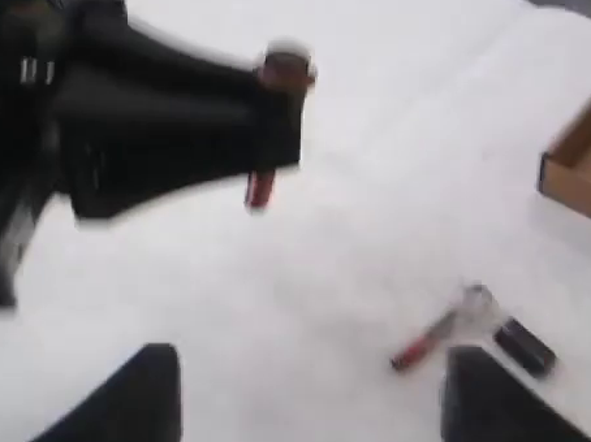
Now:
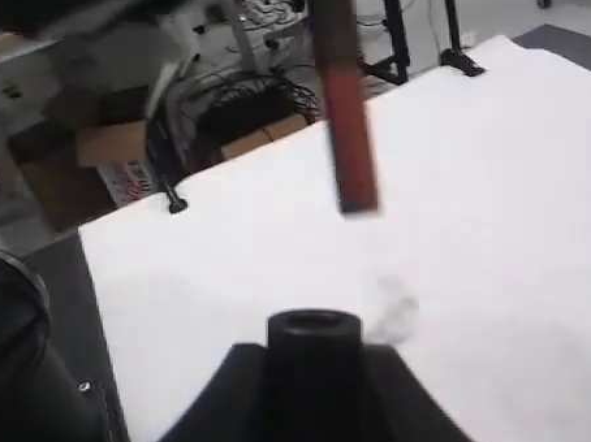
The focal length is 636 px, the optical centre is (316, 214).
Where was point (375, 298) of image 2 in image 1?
[150, 218]
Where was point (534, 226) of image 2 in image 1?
hidden
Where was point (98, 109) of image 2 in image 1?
out of view
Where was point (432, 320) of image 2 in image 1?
[212, 231]
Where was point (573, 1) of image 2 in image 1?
out of view
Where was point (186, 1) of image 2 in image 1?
moved
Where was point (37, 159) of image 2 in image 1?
out of view
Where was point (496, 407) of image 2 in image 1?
[284, 307]
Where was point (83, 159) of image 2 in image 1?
out of view
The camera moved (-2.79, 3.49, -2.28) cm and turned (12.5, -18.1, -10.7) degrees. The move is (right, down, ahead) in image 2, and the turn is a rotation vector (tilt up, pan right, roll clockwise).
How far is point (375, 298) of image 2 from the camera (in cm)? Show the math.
Match in image 1: (150, 218)
Lens distortion: small
Without the rotation = (150, 218) rotated by (-12.5, 18.1, 10.7) degrees = (342, 345)
Shift in y = 345 - 298 = 47 px
Pixels from centre = 345 - 214 = 131 px
Depth = (focal length * move down - pixels from centre * move ahead) / shift = (636 * 3.49 - 131 * (-2.28)) / 47 = (2219.64 - (-298.68)) / 47 = 2518.32 / 47 = 53.6 cm
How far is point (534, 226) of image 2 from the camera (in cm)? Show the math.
Match in image 1: hidden, so can't triangulate
Depth by eye ≈ 55.1 cm
